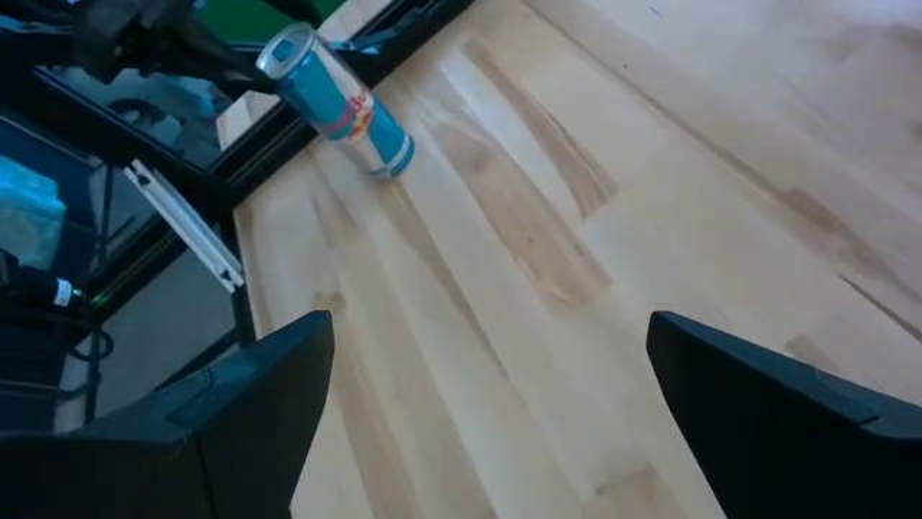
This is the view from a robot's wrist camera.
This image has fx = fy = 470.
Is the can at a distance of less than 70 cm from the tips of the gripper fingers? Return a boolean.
true
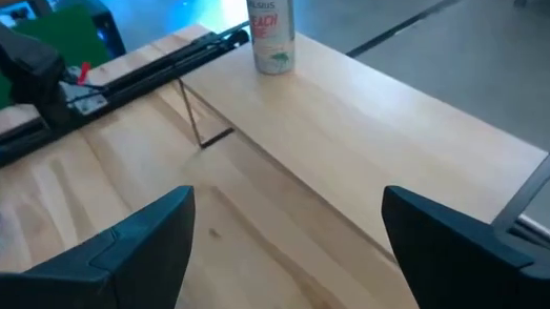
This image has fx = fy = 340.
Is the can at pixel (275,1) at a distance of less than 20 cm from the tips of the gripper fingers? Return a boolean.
false
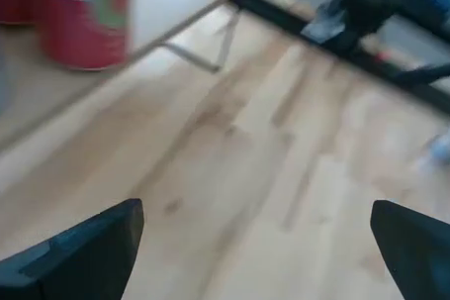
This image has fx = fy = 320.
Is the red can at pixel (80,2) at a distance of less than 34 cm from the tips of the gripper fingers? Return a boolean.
true
